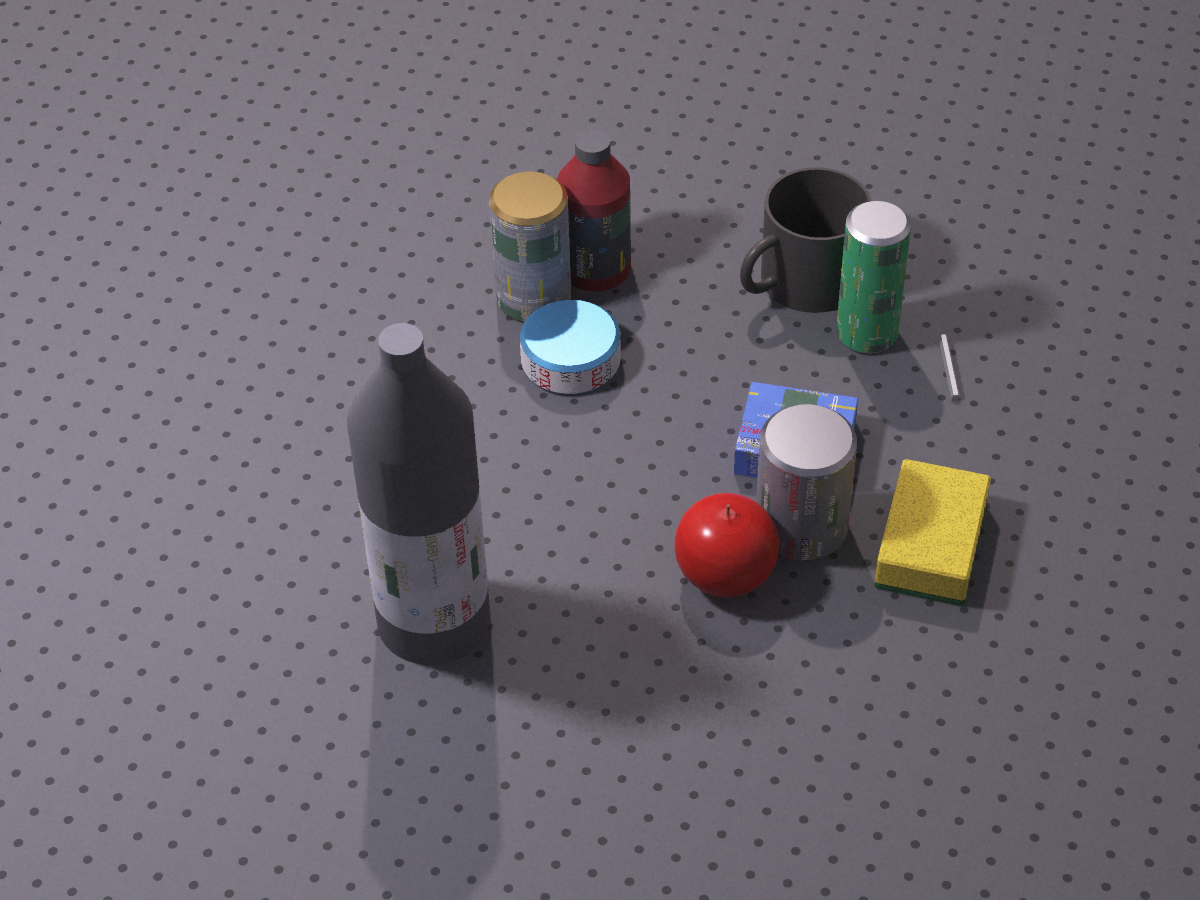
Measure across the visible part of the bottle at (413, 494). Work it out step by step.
Real span ≈ 8.6 cm
Edge pixels: (359, 502), (478, 485)
Span in the image = √((478 - 359)² + (502 - 485)²) = 120 px
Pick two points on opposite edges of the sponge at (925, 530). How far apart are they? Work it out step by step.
Real span ≈ 7.1 cm
Edge pixels: (887, 522), (977, 542)
Span in the image = √((977 - 887)² + (542 - 522)²) = 92 px
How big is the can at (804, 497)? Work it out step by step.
Real span ≈ 12.6 cm
Edge pixels: (801, 560), (810, 404)
Span in the image = √((810 - 801)² + (560 - 404)²) = 156 px
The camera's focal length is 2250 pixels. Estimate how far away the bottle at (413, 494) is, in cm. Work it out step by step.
Distance = focal length × real span / span in the image = 2250 × 8.6 / 120 = 161.2 cm
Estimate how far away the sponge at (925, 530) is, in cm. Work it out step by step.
Distance = focal length × real span / span in the image = 2250 × 7.1 / 92 = 173.6 cm
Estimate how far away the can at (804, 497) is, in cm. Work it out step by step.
Distance = focal length × real span / span in the image = 2250 × 12.6 / 156 = 181.7 cm
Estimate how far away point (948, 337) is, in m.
1.936
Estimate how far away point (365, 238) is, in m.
2.029
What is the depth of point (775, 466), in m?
1.703
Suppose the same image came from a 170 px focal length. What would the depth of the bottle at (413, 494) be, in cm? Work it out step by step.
Distance = focal length × real span / span in the image = 170 × 8.6 / 120 = 12.2 cm
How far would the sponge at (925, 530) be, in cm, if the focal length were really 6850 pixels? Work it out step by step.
Distance = focal length × real span / span in the image = 6850 × 7.1 / 92 = 528.6 cm
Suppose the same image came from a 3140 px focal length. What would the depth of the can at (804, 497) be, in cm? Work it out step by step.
Distance = focal length × real span / span in the image = 3140 × 12.6 / 156 = 253.6 cm
